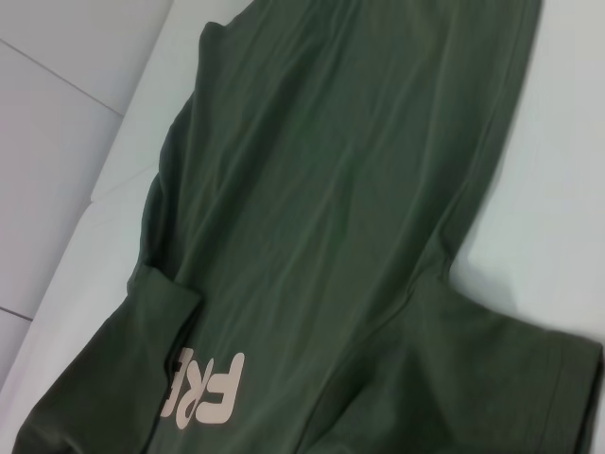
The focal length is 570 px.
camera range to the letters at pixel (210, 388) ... 401 millimetres.
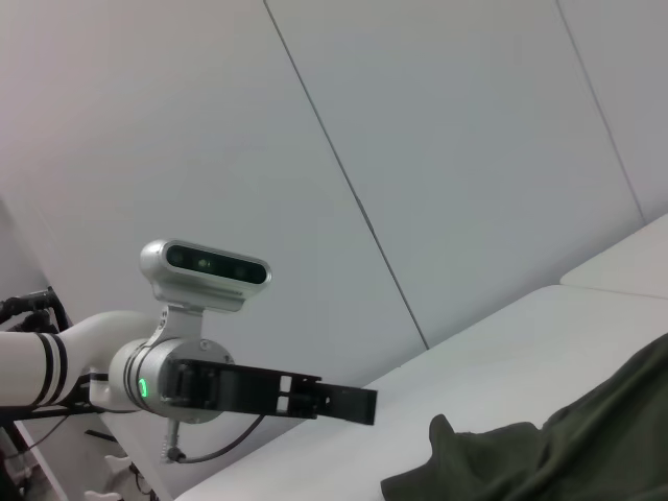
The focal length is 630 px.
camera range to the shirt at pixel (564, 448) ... 482 millimetres.
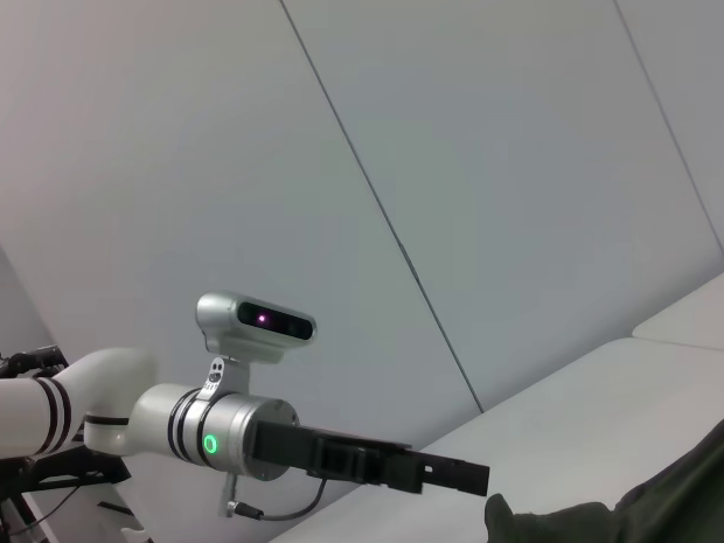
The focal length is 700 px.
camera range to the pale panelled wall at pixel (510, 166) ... 889 millimetres.
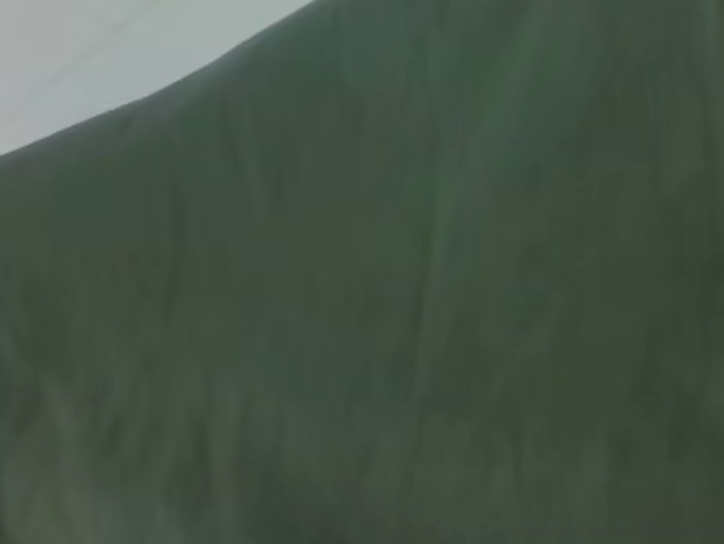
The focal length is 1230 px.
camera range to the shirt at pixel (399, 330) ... 319 millimetres.
